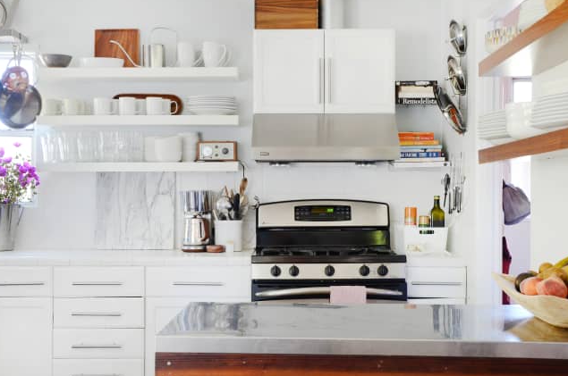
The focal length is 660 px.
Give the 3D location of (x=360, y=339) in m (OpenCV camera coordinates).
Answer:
(0.20, 0.40, 1.74)

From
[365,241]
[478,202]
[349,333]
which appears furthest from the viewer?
[365,241]

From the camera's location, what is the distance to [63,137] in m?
4.21

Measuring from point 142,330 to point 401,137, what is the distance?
1.99 metres

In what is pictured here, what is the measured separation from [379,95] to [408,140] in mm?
382

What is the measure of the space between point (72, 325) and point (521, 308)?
101 inches

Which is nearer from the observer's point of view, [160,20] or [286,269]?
[286,269]

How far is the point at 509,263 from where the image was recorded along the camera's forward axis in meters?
4.06

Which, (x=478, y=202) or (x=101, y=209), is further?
(x=101, y=209)

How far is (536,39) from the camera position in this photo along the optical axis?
6.27 feet

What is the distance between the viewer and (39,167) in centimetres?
415

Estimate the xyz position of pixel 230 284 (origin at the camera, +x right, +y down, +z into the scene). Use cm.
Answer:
(-31, 56, 380)

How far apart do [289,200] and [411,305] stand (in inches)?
88.0

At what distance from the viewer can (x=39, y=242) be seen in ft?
14.5

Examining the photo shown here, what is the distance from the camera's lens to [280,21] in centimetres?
415

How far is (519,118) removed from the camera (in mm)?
2028

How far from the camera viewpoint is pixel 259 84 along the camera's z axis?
403 centimetres

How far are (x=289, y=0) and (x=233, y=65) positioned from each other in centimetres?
59

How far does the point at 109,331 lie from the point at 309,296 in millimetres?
1163

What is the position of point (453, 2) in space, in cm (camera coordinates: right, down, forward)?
(105, -115, 412)

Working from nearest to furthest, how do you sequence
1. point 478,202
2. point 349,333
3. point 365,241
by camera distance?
point 349,333, point 478,202, point 365,241

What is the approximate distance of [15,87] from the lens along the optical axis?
3057 millimetres

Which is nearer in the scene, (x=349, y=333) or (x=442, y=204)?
(x=349, y=333)
